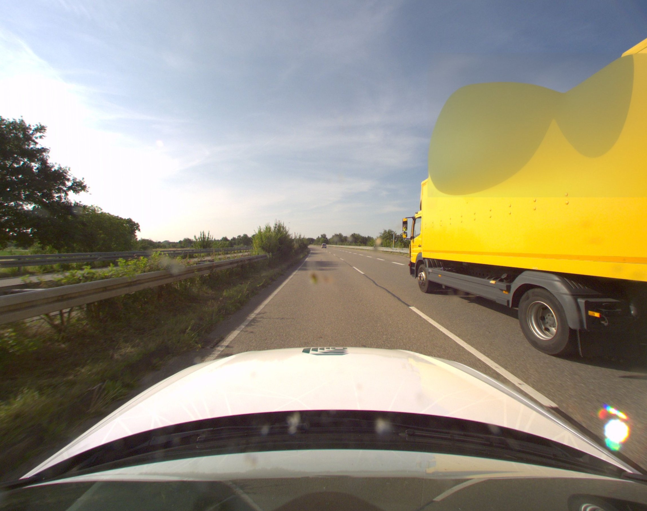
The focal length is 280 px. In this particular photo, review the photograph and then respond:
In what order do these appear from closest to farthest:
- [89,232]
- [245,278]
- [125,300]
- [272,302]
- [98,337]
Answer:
[98,337] < [125,300] < [272,302] < [245,278] < [89,232]

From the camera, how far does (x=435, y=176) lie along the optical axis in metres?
7.02

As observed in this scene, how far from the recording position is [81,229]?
1213 inches

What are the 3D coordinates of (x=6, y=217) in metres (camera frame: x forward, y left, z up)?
(26.38, 30.90, 3.67)

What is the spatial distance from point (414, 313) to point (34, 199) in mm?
35479

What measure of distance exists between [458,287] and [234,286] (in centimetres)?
630

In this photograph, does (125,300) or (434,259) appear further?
(434,259)

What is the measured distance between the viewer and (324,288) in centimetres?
943

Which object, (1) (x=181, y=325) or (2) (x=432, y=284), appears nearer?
(1) (x=181, y=325)

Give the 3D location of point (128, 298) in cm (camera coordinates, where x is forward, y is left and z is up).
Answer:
(488, 346, -75)

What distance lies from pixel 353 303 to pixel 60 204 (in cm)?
3645

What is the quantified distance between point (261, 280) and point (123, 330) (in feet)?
20.5

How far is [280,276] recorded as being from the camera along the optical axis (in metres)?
13.7

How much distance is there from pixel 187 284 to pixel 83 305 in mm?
2513

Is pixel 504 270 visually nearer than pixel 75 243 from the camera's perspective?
Yes

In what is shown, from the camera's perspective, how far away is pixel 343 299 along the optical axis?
7571 millimetres

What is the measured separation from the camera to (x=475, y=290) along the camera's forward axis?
5586 millimetres

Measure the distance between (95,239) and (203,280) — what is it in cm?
3137

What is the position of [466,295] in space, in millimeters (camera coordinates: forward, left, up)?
(6973, -3576, -981)

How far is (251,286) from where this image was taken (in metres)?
8.93

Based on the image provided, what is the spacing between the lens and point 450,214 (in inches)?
251

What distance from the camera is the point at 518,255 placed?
4253mm

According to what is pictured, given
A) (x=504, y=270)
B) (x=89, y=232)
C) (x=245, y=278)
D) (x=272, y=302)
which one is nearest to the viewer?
(x=504, y=270)
